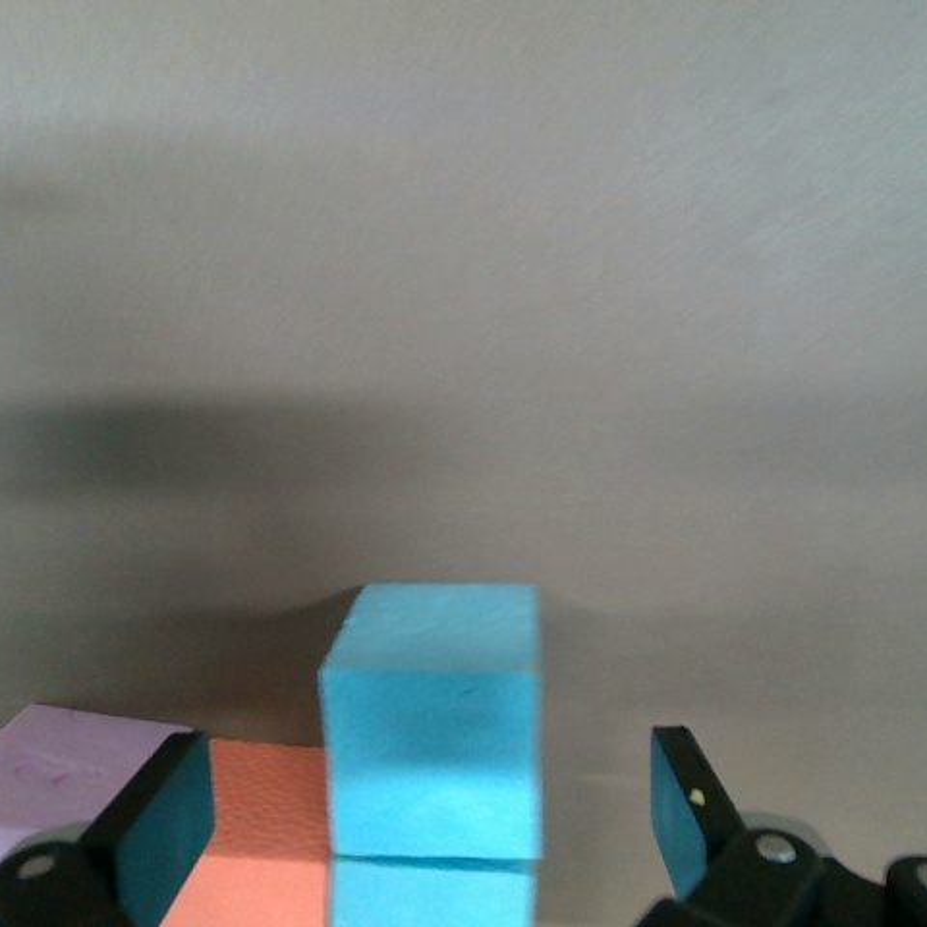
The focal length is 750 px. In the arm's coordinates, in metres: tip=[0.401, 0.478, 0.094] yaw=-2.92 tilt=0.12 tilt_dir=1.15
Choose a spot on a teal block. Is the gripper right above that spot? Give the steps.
Teal block: at (429, 674)
Spot straight below the gripper: (449, 670)
Offset right in the picture ≈ -0.004 m
Offset up in the picture ≈ 0.000 m
Picture right, in the arm's axes = (cos(yaw), sin(yaw)) = (cos(-2.92), sin(-2.92)) = (-0.976, -0.220)
Picture up, in the arm's axes = (-sin(yaw), cos(yaw)) = (0.220, -0.976)
Move = offset right × picture right + offset up × picture up = -0.004 × (-0.976, -0.220) + 0.000 × (0.220, -0.976) = (0.004, 0.001) m
New position = tip + move = (0.401, 0.478) + (0.004, 0.001) = (0.405, 0.479) m
Distance to move = √(0.004² + 0.001²) = 0.004 m
Lined up (within 0.02 m)? 0.004 < 0.02, so yes
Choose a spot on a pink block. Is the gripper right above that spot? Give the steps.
Pink block: at (47, 773)
Spot straight below the gripper: (449, 670)
Offset right in the picture ≈ -0.131 m
Offset up in the picture ≈ -0.050 m
Picture right, in the arm's axes = (cos(yaw), sin(yaw)) = (cos(-2.92), sin(-2.92)) = (-0.976, -0.220)
Picture up, in the arm's axes = (-sin(yaw), cos(yaw)) = (0.220, -0.976)
Move = offset right × picture right + offset up × picture up = -0.131 × (-0.976, -0.220) + (-0.050) × (0.220, -0.976) = (0.117, 0.078) m
New position = tip + move = (0.401, 0.478) + (0.117, 0.078) = (0.518, 0.556) m
Distance to move = √(0.117² + 0.078²) = 0.141 m
Lined up (within 0.02 m)? 0.141 ≥ 0.02, so no
